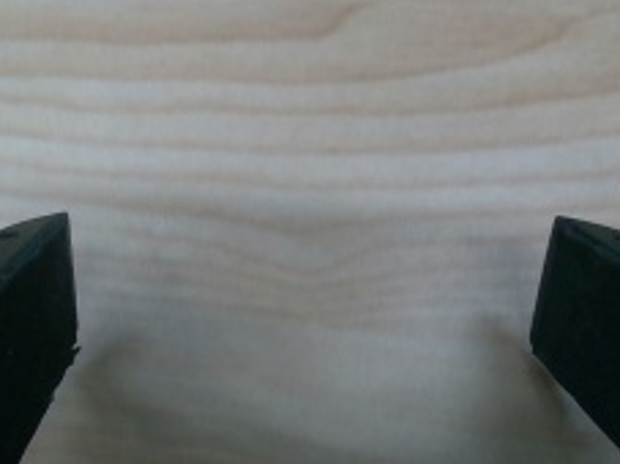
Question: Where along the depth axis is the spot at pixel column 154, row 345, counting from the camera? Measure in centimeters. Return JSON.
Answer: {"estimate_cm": 10.5}

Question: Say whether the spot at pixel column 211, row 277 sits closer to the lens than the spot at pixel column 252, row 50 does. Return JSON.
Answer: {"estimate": true}

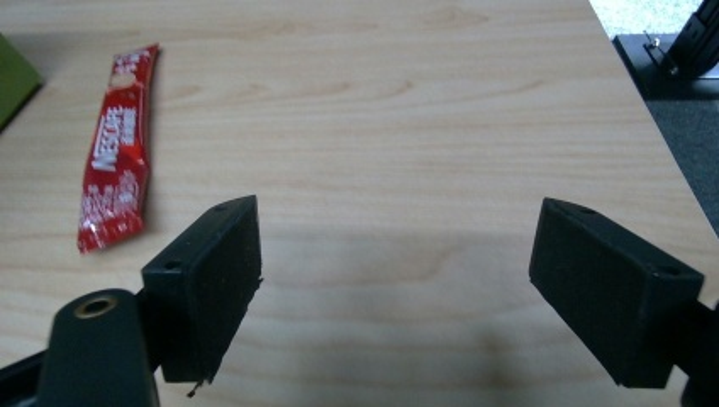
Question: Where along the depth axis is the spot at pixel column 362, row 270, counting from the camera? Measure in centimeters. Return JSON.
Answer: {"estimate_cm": 13.3}

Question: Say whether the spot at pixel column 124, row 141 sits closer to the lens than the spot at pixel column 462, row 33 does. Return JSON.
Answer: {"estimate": true}

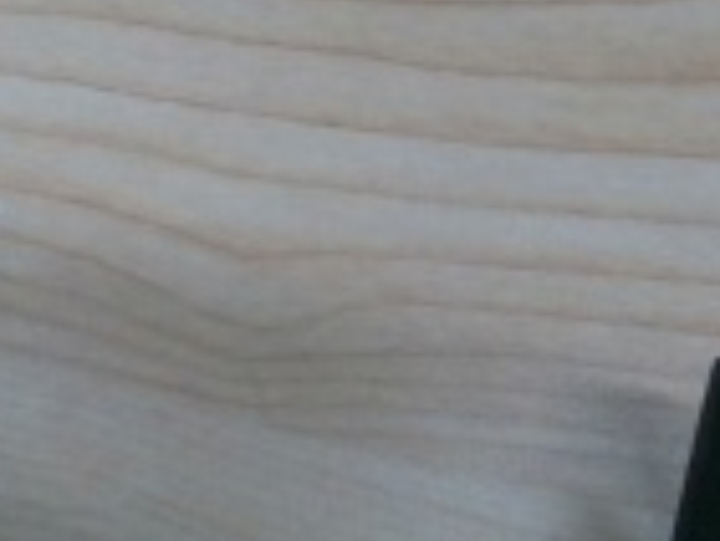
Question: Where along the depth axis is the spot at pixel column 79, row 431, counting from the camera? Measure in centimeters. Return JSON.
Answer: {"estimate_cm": 10.5}

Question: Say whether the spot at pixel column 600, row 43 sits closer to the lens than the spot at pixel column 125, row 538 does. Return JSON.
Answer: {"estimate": false}

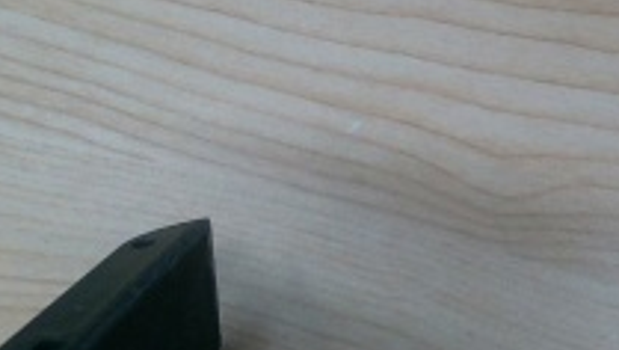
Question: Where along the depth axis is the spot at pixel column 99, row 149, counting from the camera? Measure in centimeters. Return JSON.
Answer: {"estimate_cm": 12.9}

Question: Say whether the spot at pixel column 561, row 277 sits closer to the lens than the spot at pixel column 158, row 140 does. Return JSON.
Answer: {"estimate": true}

